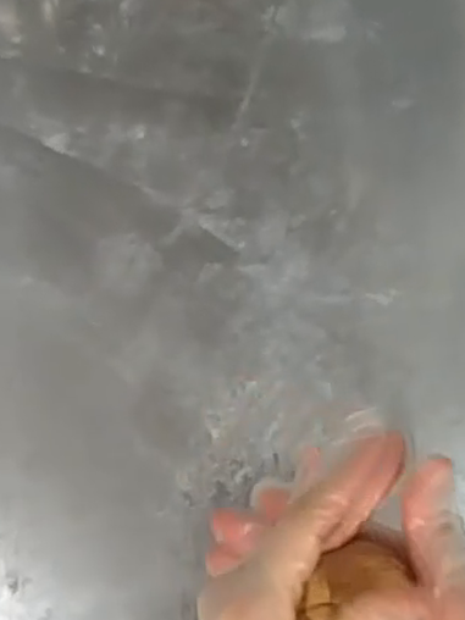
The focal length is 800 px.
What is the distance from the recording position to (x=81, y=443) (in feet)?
1.710

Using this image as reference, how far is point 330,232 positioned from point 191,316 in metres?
0.110

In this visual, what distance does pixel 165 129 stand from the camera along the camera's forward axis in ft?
1.838

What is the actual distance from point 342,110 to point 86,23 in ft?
0.624

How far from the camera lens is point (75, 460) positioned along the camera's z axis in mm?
519

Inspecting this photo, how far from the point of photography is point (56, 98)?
55.8 centimetres

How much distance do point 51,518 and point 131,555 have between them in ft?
0.189

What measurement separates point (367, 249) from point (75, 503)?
258mm

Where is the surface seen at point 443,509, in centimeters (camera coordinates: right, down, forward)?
(7.9, 7.5, 30.7)

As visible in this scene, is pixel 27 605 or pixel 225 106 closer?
pixel 27 605

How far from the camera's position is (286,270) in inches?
21.47

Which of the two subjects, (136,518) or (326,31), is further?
(326,31)

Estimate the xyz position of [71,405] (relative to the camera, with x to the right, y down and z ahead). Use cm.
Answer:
(-10.8, 6.4, 52.5)

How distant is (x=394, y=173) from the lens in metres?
0.555

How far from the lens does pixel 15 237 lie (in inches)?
21.42

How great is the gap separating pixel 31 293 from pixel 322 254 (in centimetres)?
20.0

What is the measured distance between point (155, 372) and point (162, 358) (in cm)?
1.1

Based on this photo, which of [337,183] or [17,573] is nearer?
[17,573]

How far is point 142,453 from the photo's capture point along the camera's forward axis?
0.525 metres

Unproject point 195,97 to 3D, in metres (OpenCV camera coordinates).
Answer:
(-0.026, -0.148, 0.566)

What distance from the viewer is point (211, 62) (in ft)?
1.869
